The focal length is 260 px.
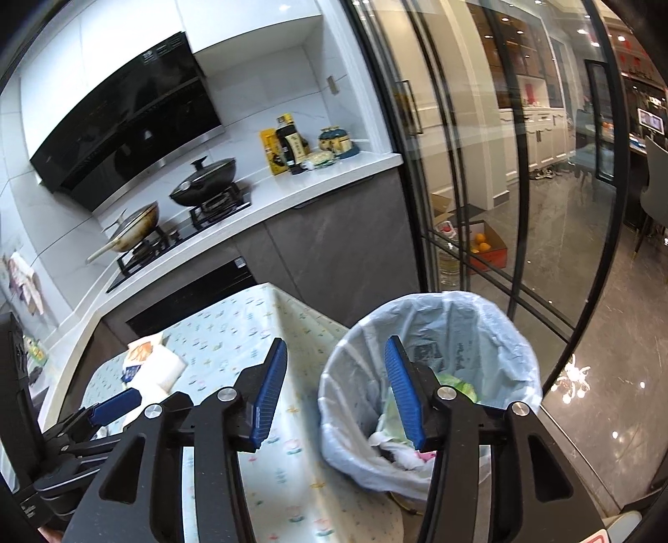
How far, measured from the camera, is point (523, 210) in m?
0.492

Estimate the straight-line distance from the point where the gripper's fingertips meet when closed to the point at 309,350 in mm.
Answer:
403

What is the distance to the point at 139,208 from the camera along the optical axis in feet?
3.499

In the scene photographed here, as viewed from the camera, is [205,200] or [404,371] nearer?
[404,371]

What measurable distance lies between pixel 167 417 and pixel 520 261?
2.521 ft

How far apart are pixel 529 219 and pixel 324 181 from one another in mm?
620

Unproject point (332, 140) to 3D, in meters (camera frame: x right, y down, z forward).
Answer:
(-0.016, -0.602, 0.996)

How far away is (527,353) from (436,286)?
40.51 inches

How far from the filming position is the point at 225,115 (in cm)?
101.5

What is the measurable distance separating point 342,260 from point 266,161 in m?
0.702

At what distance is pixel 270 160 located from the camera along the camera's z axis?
116.8 cm

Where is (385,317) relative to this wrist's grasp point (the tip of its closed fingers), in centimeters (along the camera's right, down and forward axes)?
(6.7, 1.3, 22.0)

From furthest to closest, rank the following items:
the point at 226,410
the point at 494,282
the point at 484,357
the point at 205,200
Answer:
the point at 205,200 → the point at 494,282 → the point at 484,357 → the point at 226,410

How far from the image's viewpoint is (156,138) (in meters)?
0.893

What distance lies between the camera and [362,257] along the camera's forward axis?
3.282 feet

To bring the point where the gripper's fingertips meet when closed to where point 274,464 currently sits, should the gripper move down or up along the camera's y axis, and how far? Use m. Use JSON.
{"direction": "down", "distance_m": 0.158}

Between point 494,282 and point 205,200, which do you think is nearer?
point 494,282

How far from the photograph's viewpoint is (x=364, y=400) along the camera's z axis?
1.236 ft

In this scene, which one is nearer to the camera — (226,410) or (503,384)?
(226,410)

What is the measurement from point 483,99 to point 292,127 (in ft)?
2.532

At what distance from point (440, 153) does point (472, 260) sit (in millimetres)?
369

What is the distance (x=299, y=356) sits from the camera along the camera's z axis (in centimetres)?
39.3

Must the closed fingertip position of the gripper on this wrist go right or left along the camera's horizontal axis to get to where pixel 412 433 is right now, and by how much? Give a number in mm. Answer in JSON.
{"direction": "right", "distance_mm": 24}

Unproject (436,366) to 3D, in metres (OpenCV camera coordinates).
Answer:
(0.180, 0.153, 0.425)

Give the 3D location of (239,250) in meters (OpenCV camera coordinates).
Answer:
(-0.326, -0.103, 0.827)

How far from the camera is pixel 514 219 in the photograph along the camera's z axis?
53.7cm

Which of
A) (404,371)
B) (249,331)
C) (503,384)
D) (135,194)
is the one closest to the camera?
(404,371)
